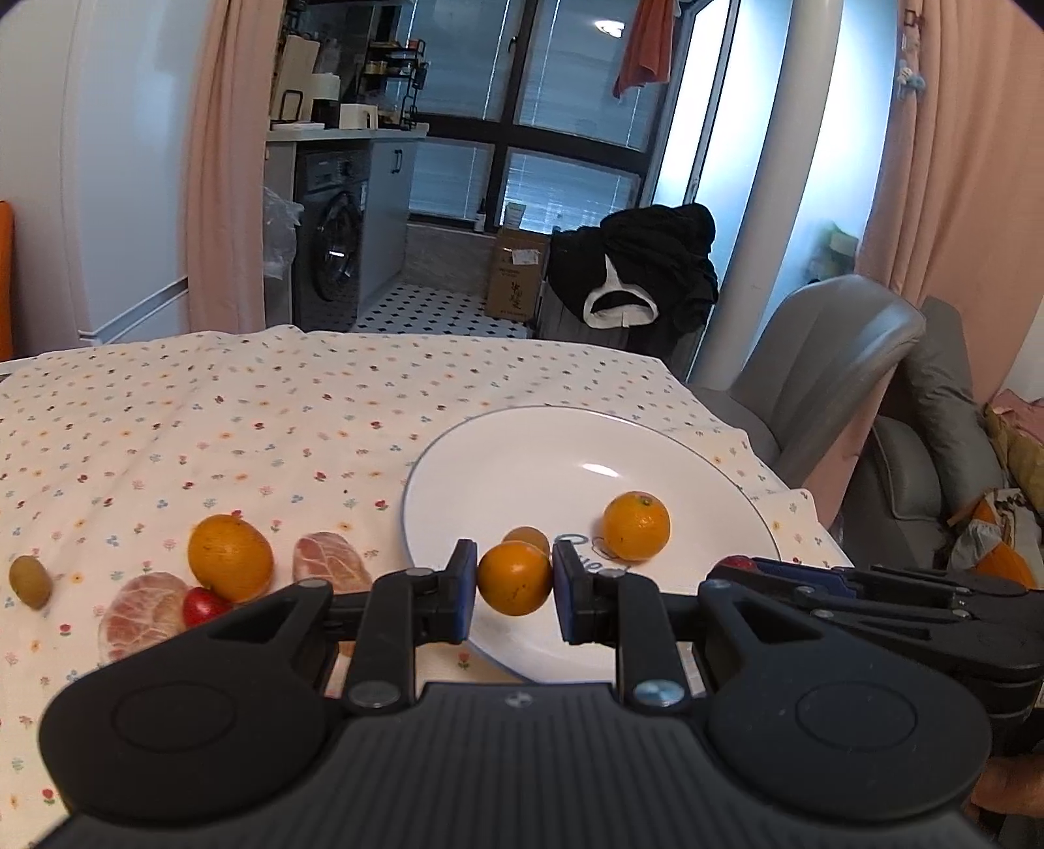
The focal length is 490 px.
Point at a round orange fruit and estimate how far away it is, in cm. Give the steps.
Pixel: (513, 570)
Edges: (514, 540), (514, 615)
Size in the image = 615 - 540 = 75 px
Real size ~ 2.2 cm
Distance = focal length * real size / size in the image = 490 * 2.2 / 75 = 14.4 cm
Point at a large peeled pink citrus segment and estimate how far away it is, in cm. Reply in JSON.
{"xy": [143, 614], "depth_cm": 15.8}
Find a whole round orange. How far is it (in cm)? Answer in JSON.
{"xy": [230, 555], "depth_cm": 18.3}
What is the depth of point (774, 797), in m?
0.037
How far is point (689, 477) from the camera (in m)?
0.303
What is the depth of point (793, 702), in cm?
5.1
